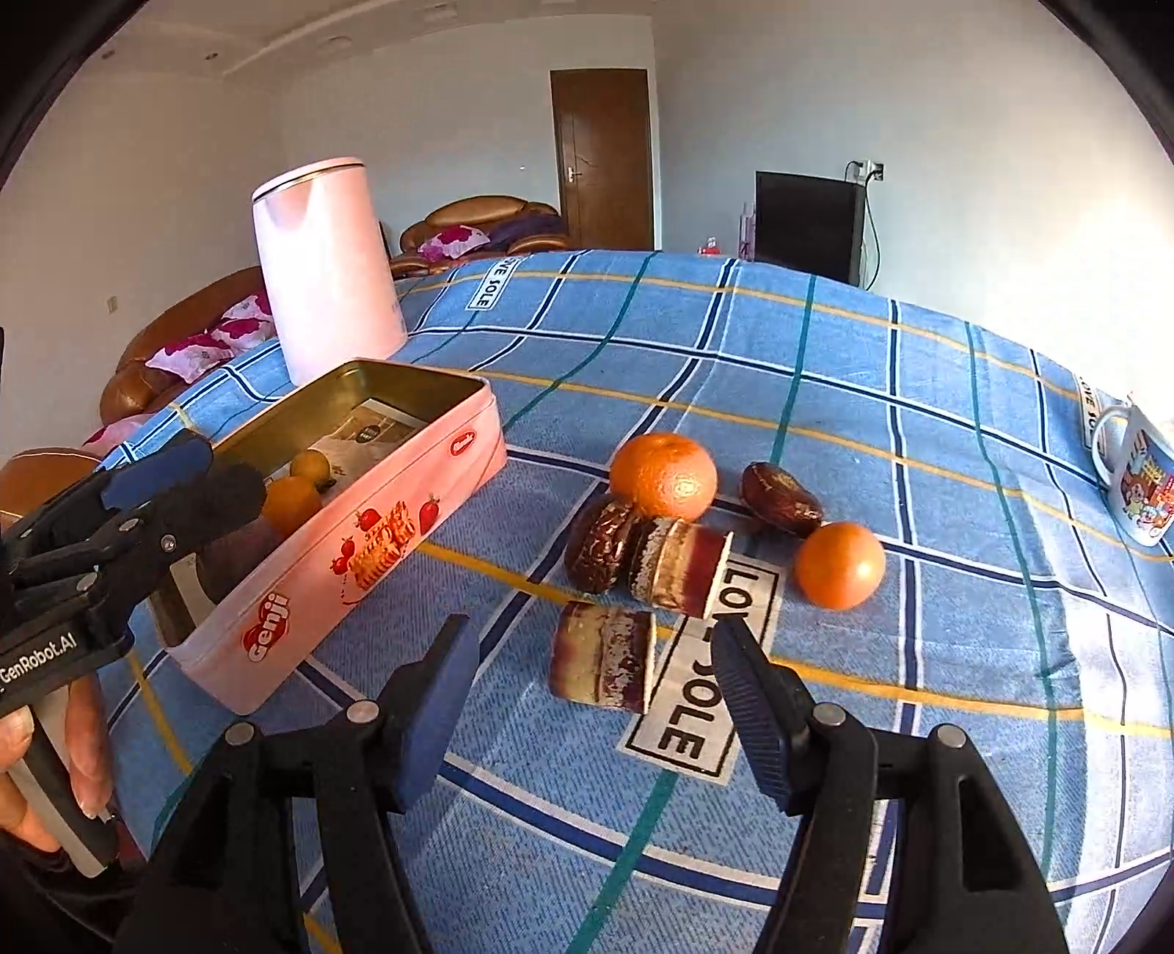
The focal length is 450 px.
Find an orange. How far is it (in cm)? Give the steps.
Location: (666, 475)
Edges: (610, 470), (717, 479)
Apparent size = √((717 − 610)² + (479 − 470)²) = 107 px
Real size ≈ 4.6 cm
Depth = focal length × real size ÷ apparent size = 450 × 4.6 ÷ 107 = 19.3 cm
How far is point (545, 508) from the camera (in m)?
0.211
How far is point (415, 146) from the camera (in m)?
2.794
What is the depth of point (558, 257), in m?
0.411
